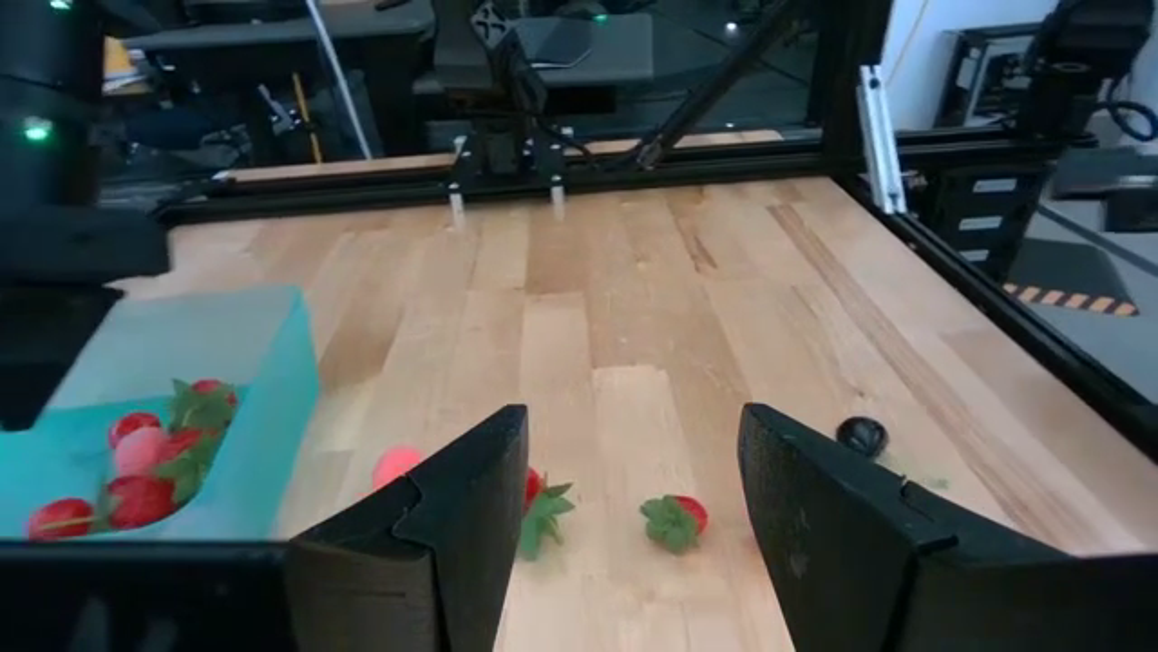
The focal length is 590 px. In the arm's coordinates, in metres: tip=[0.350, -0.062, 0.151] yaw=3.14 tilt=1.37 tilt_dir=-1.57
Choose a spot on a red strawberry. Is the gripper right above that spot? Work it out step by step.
Red strawberry: at (62, 518)
Where the gripper would land: below the picture
Offset right in the picture ≈ -0.262 m
Offset up in the picture ≈ 0.103 m
Picture right, in the arm's axes = (cos(yaw), sin(yaw)) = (cos(3.14), sin(3.14)) = (-1.000, 0.002)
Picture up, in the arm's axes = (-sin(yaw), cos(yaw)) = (-0.002, -1.000)
Move = offset right · picture right + offset up · picture up = -0.262 · (-1.000, 0.002) + 0.103 · (-0.002, -1.000) = (0.262, -0.104) m
New position = tip + move = (0.350, -0.062) + (0.262, -0.104) = (0.612, -0.166) m
Length of the move = √(0.262² + (-0.104)²) = 0.282 m
Lined up (within 0.02 m)? 0.282 ≥ 0.02, so no
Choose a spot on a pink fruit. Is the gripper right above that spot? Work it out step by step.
Pink fruit: at (138, 453)
Where the gripper would land: below the picture
Offset right in the picture ≈ -0.252 m
Offset up in the picture ≈ 0.144 m
Picture right, in the arm's axes = (cos(yaw), sin(yaw)) = (cos(3.14), sin(3.14)) = (-1.000, 0.002)
Picture up, in the arm's axes = (-sin(yaw), cos(yaw)) = (-0.002, -1.000)
Move = offset right · picture right + offset up · picture up = -0.252 · (-1.000, 0.002) + 0.144 · (-0.002, -1.000) = (0.252, -0.145) m
New position = tip + move = (0.350, -0.062) + (0.252, -0.145) = (0.602, -0.207) m
Length of the move = √(0.252² + (-0.145)²) = 0.291 m
Lined up (within 0.02 m)? 0.291 ≥ 0.02, so no
